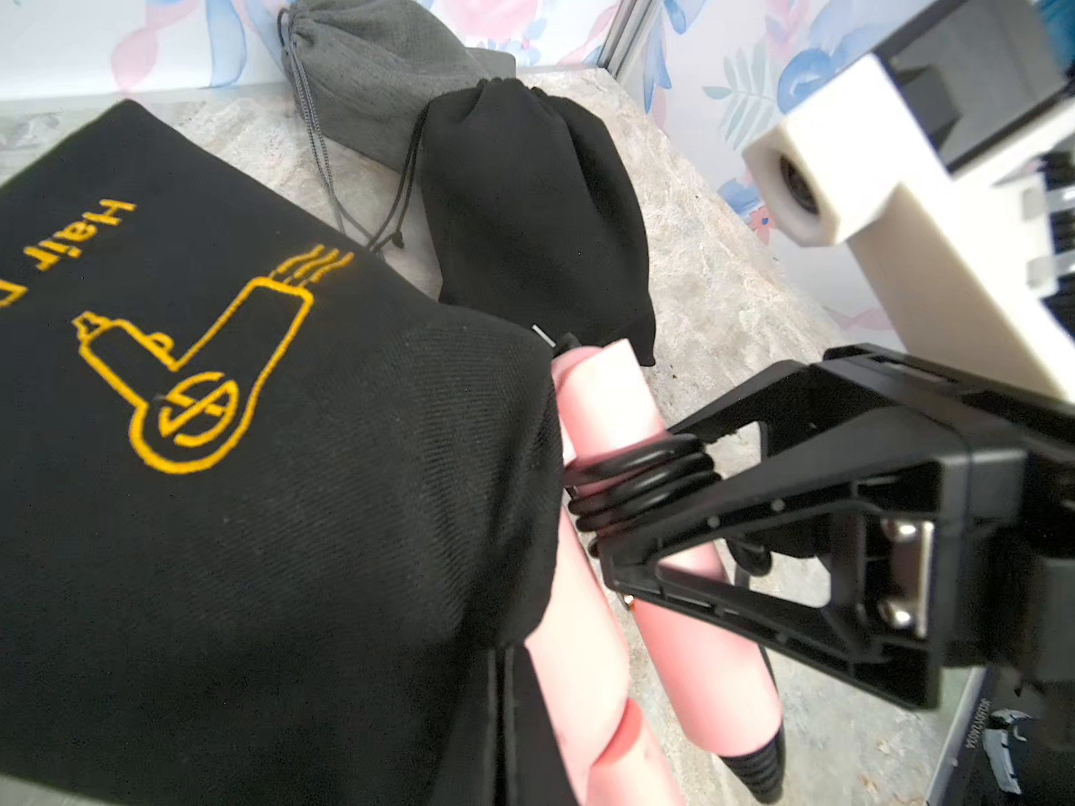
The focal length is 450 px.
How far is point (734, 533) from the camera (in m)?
0.107
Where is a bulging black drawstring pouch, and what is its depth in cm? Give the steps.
Pixel: (533, 211)
Endpoints: (435, 246), (640, 210)
Size in pixels = √((640 − 435)² + (246 − 210)²) = 208 px
Physical size ≈ 13.6 cm
Distance from the camera = focal length × physical size / size in pixels = 450 × 13.6 / 208 = 29.4 cm
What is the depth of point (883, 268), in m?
0.113
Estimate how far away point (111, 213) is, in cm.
16.3
